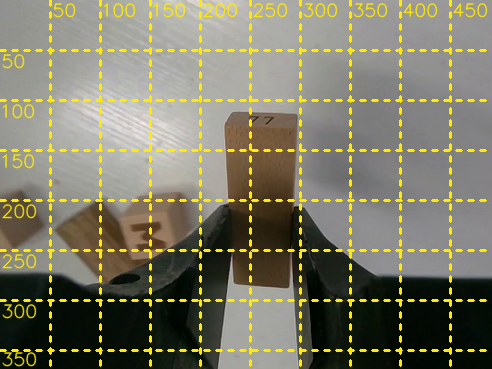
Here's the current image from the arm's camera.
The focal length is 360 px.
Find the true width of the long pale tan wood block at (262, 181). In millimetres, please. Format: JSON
{"answer_mm": 24}

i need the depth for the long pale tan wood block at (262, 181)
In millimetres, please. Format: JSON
{"answer_mm": 128}

